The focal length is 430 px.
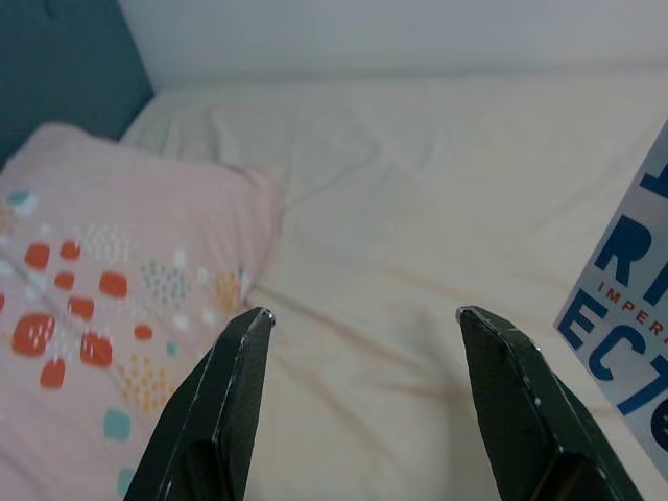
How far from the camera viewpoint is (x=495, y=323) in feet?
0.32

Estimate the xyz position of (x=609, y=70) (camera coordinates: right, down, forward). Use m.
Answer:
(0.593, -0.400, 0.924)

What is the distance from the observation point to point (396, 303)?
1.843 ft

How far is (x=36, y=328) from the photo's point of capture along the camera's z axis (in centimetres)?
40.8

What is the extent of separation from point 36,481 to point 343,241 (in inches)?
17.31

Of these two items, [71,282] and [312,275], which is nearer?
[71,282]

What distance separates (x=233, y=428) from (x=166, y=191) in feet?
1.83

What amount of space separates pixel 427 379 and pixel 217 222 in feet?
1.11

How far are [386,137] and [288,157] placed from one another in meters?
0.19

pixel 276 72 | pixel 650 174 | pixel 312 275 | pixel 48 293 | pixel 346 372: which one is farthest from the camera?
pixel 276 72

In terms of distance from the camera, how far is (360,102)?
34.81 inches

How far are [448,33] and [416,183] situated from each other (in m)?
0.40

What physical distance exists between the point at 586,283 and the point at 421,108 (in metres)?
0.65

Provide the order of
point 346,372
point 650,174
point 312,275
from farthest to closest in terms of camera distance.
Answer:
point 312,275
point 346,372
point 650,174

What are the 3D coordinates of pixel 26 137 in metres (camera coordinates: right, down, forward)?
(-0.462, -0.175, 0.635)

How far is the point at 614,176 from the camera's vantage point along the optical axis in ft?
2.31

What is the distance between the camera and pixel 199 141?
84.2 centimetres

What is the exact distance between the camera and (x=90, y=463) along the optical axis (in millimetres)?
377

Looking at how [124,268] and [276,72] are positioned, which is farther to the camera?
[276,72]

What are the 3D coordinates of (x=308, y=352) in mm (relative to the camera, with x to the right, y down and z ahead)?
(-35, 122, 529)

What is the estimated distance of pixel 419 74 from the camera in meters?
0.95

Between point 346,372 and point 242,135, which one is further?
point 242,135

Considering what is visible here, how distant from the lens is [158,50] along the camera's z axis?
0.94m
